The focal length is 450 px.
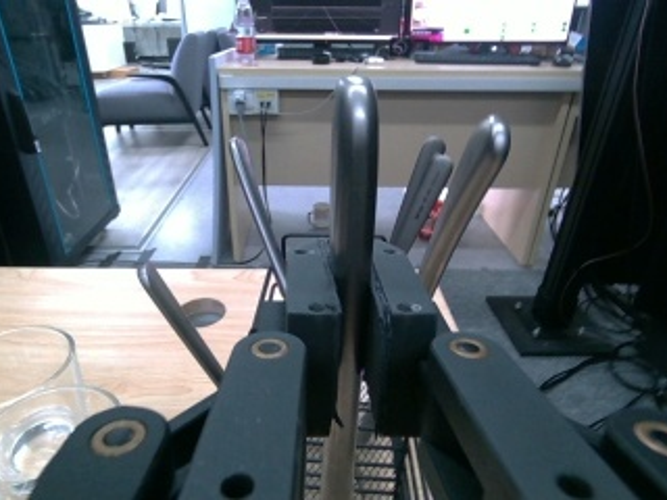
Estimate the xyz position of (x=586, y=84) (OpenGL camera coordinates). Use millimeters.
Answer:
(676, 445, -1251)

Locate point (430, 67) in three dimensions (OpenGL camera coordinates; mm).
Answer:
(330, 627, -1576)

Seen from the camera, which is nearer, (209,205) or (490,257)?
(490,257)

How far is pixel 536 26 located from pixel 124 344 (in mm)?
1872

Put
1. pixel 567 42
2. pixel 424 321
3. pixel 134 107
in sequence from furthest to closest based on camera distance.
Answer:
pixel 134 107
pixel 567 42
pixel 424 321

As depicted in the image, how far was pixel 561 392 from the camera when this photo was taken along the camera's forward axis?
1273 millimetres

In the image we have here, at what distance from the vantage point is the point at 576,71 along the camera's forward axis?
5.011ft

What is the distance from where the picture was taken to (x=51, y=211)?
4.882 feet

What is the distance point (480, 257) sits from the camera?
1920 mm

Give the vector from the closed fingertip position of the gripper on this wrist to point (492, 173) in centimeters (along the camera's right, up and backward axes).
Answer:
(4.4, 2.8, -2.0)

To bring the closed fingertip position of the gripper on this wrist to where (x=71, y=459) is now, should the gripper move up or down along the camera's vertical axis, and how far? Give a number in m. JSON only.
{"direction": "down", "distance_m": 0.018}

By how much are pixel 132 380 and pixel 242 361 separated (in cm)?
34.7

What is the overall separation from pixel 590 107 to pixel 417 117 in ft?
1.692

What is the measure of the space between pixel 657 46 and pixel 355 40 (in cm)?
108.6

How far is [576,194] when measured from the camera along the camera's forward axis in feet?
4.240

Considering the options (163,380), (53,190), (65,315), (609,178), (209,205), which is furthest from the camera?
(209,205)

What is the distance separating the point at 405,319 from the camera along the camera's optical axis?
0.255 ft

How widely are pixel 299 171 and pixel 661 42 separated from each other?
41.46 inches

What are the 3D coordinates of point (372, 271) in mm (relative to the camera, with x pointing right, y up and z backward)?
(8, -5, -94)

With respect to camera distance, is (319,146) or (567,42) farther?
(567,42)

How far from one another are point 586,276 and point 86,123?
1872 mm

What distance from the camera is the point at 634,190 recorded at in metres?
1.197

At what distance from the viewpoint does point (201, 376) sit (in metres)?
0.372

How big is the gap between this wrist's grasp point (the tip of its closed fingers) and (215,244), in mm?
1739

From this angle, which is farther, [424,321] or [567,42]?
[567,42]

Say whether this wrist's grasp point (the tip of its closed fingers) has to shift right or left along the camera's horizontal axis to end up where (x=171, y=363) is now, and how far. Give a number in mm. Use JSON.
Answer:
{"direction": "left", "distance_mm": 141}

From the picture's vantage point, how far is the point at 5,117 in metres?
1.236
